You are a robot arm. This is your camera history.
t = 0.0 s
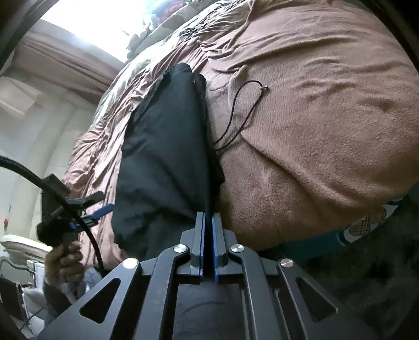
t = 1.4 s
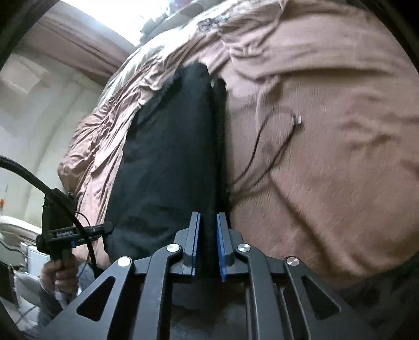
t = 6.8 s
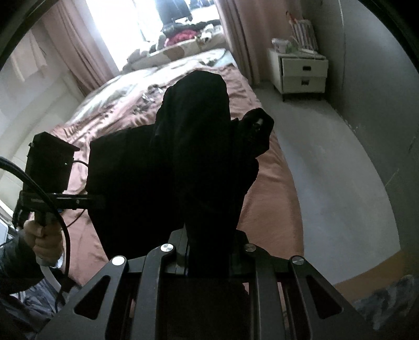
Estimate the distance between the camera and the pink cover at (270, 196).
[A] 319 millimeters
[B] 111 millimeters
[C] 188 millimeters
[A] 319 millimeters

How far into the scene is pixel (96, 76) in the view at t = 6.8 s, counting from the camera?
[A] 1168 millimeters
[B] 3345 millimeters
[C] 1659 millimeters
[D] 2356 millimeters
[A] 1168 millimeters

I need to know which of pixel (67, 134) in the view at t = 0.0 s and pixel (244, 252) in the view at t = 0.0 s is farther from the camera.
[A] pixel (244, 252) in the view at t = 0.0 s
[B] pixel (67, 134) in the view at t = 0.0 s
[B] pixel (67, 134) in the view at t = 0.0 s

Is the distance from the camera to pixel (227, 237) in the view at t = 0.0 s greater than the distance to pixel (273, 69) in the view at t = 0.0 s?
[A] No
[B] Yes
[A] No

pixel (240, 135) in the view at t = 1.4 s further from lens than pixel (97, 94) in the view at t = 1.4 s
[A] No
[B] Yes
[A] No

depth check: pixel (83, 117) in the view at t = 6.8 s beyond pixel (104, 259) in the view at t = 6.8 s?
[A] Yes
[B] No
[A] Yes

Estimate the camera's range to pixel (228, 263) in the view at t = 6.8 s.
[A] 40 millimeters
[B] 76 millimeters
[B] 76 millimeters

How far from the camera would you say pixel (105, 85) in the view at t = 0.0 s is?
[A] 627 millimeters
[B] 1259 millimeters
[B] 1259 millimeters

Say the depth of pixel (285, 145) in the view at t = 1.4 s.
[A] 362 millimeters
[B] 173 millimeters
[B] 173 millimeters

